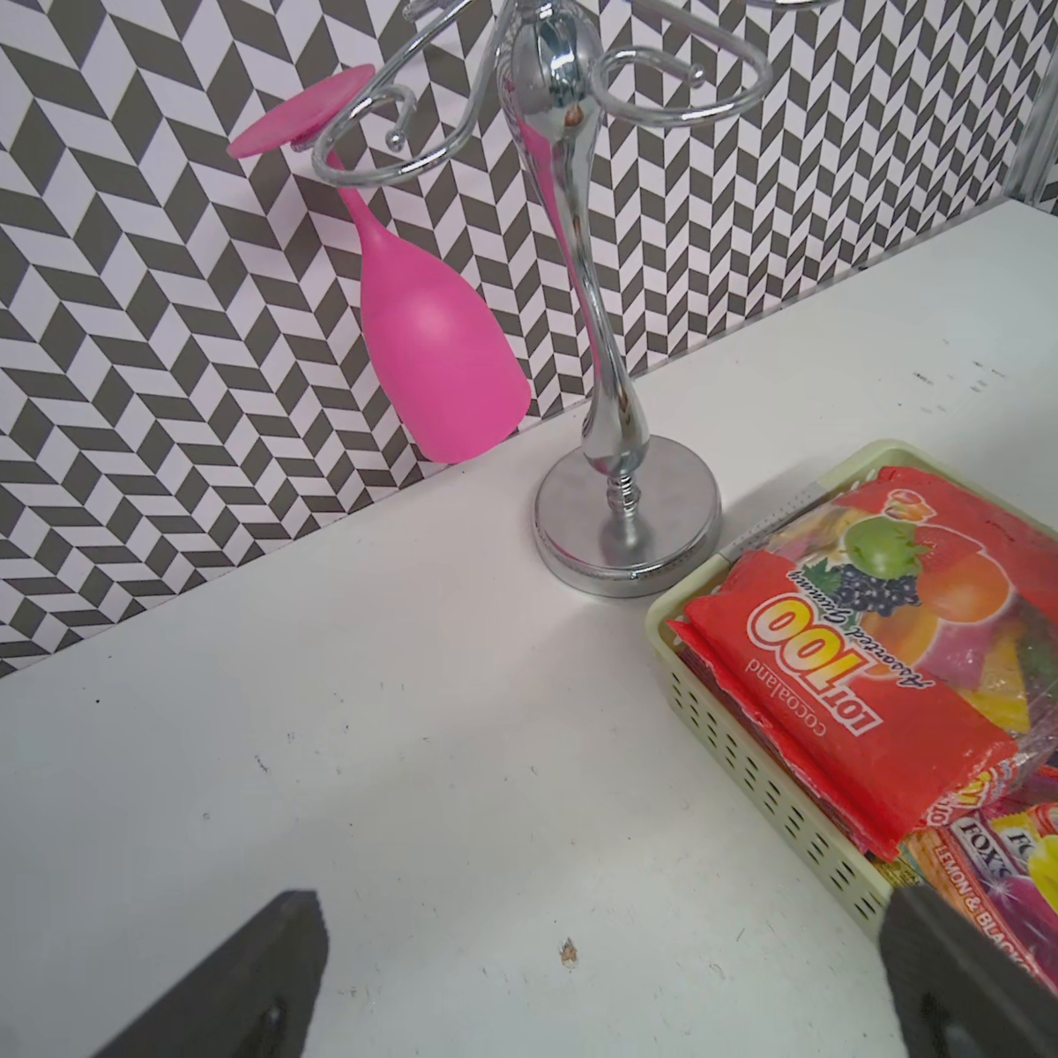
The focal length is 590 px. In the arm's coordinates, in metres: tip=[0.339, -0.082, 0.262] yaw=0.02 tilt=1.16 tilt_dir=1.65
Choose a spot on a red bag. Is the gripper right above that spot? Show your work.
Red bag: pixel (902, 641)
Where the gripper would land: (644, 1026)
Offset right in the picture ≈ 0.129 m
Offset up in the picture ≈ 0.123 m
Picture right, in the arm's axes = (cos(yaw), sin(yaw)) = (cos(0.02), sin(0.02)) = (1.000, 0.020)
Picture up, in the arm's axes = (-sin(yaw), cos(yaw)) = (-0.020, 1.000)
Move = offset right × picture right + offset up × picture up = 0.129 × (1.000, 0.020) + 0.123 × (-0.020, 1.000) = (0.127, 0.126) m
Target = tip + move = (0.339, -0.082) + (0.127, 0.126) = (0.466, 0.044) m
Length of the move = √(0.127² + 0.126²) = 0.179 m
Lined up (within 0.02 m)? 0.179 ≥ 0.02, so no
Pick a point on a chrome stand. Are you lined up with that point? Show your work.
Chrome stand: pixel (625, 501)
Where the gripper would land: (644, 1026)
Offset right in the picture ≈ 0.012 m (as if seen from straight overhead; perspective puts the point's pixel left of the landing spot)
Offset up in the picture ≈ 0.296 m
Picture right, in the arm's axes = (cos(yaw), sin(yaw)) = (cos(0.02), sin(0.02)) = (1.000, 0.020)
Picture up, in the arm's axes = (-sin(yaw), cos(yaw)) = (-0.020, 1.000)
Move = offset right × picture right + offset up × picture up = 0.012 × (1.000, 0.020) + 0.296 × (-0.020, 1.000) = (0.006, 0.296) m
Target = tip + move = (0.339, -0.082) + (0.006, 0.296) = (0.345, 0.214) m
Length of the move = √(0.006² + 0.296²) = 0.296 m
Lined up (within 0.02 m)? 0.296 ≥ 0.02, so no
